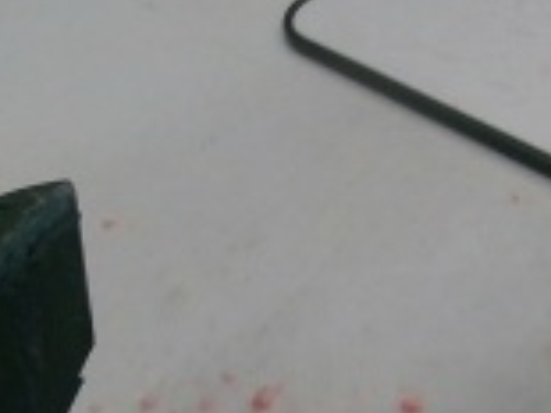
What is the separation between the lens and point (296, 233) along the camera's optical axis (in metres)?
0.20

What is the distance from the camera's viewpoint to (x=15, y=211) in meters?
0.10

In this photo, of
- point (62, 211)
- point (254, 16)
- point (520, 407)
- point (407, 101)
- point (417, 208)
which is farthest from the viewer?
point (254, 16)

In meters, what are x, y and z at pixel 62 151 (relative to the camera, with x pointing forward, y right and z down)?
(0.245, -0.066, -0.016)

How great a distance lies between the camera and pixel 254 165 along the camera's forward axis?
0.22 metres

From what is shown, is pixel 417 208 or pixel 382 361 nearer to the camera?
pixel 382 361

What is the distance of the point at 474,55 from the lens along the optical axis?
23.2 cm

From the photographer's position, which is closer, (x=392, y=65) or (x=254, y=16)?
(x=392, y=65)

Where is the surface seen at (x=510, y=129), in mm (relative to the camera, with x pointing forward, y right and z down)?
(207, 63, -20)

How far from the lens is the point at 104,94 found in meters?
0.26

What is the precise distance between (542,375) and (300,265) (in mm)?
64

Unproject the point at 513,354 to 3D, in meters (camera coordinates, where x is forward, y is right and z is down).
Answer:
(0.163, 0.052, 0.032)

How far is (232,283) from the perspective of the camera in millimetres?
193

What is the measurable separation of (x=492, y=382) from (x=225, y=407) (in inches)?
2.29

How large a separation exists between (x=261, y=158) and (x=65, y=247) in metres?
0.12

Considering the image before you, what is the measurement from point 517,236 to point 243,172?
0.08 meters

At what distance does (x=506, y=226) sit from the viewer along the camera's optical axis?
189mm

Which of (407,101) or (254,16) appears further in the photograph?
(254,16)

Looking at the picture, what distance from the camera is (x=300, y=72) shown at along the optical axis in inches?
9.79

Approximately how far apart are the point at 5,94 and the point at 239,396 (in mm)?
156

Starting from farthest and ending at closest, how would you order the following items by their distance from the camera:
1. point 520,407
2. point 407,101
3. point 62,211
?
point 407,101 > point 520,407 > point 62,211

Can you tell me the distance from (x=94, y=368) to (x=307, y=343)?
0.05 metres

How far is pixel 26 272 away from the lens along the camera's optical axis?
92mm
